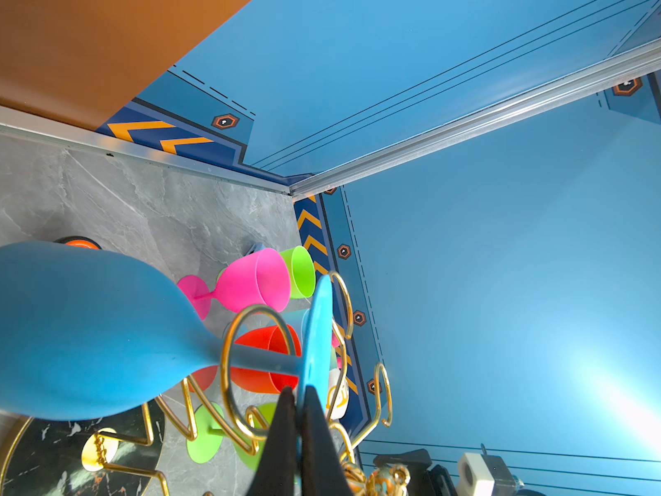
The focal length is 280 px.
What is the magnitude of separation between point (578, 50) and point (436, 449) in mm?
917

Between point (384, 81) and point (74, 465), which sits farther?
point (384, 81)

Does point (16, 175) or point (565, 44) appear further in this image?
point (565, 44)

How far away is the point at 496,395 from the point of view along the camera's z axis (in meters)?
0.761

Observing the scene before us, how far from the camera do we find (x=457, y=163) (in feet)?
2.508

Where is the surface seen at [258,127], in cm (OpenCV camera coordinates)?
(-13.2, -20.6, 49.0)

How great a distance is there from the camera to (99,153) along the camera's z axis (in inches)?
13.46

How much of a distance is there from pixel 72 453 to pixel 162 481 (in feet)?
0.371

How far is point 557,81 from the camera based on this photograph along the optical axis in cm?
65.4

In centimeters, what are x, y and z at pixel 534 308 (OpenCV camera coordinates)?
(48.0, 13.4, 72.4)

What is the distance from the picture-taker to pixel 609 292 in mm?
675

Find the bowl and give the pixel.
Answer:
(53,331)

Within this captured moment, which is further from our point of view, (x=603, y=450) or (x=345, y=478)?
(x=603, y=450)

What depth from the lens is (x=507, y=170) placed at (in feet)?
2.389

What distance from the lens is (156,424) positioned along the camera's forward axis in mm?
330

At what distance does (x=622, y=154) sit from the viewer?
65.7cm

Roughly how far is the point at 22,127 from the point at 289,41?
12.61 inches

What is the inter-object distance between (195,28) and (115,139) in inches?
8.73
